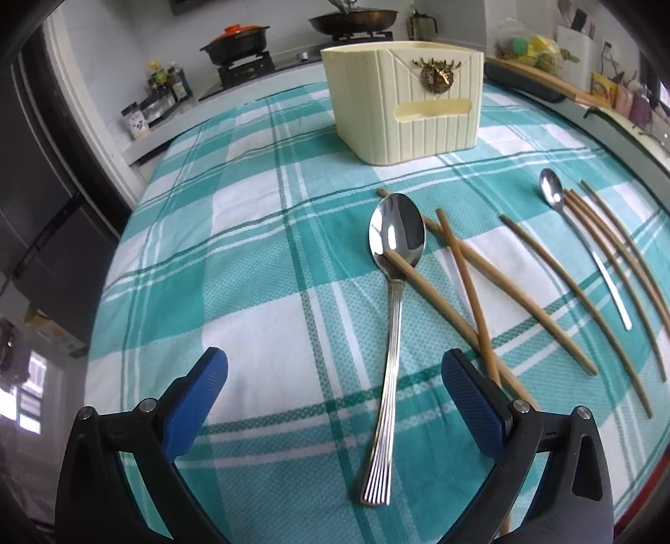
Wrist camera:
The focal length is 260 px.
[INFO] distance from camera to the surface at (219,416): 13.0 centimeters
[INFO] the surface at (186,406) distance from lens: 7.2 centimeters
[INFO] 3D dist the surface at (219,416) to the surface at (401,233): 16.8 centimeters
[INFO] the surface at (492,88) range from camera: 41.5 centimeters
